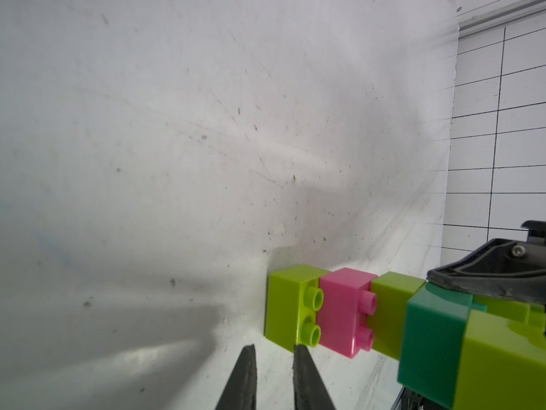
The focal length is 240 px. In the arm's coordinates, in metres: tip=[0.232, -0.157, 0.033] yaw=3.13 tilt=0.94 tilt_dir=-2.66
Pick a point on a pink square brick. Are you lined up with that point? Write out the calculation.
Pink square brick: pixel (346, 285)
Spot straight below the gripper: (233, 339)
Gap right in the image ~ 0.035 m
Gap up in the image ~ 0.020 m
Image right, in the arm's axes = (cos(yaw), sin(yaw)) = (cos(3.13), sin(3.13)) = (-1.000, 0.012)
Image up, in the arm's axes = (-sin(yaw), cos(yaw)) = (-0.012, -1.000)
Move = gap right * image right + gap up * image up = 0.035 * (-1.000, 0.012) + 0.020 * (-0.012, -1.000) = (-0.035, -0.020) m
Target = tip + move = (0.232, -0.157) + (-0.035, -0.020) = (0.197, -0.177) m
Length of the move = sqrt((-0.035)**2 + (-0.020)**2) = 0.040 m
Lined up (within 0.02 m)? 0.040 >= 0.02, so no
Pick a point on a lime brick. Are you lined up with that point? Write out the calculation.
Lime brick: pixel (295, 294)
Spot straight below the gripper: (233, 339)
Gap right in the image ~ 0.020 m
Gap up in the image ~ 0.017 m
Image right, in the arm's axes = (cos(yaw), sin(yaw)) = (cos(3.13), sin(3.13)) = (-1.000, 0.012)
Image up, in the arm's axes = (-sin(yaw), cos(yaw)) = (-0.012, -1.000)
Move = gap right * image right + gap up * image up = 0.020 * (-1.000, 0.012) + 0.017 * (-0.012, -1.000) = (-0.020, -0.017) m
Target = tip + move = (0.232, -0.157) + (-0.020, -0.017) = (0.212, -0.174) m
Length of the move = sqrt((-0.020)**2 + (-0.017)**2) = 0.026 m
Lined up (within 0.02 m)? 0.026 >= 0.02, so no
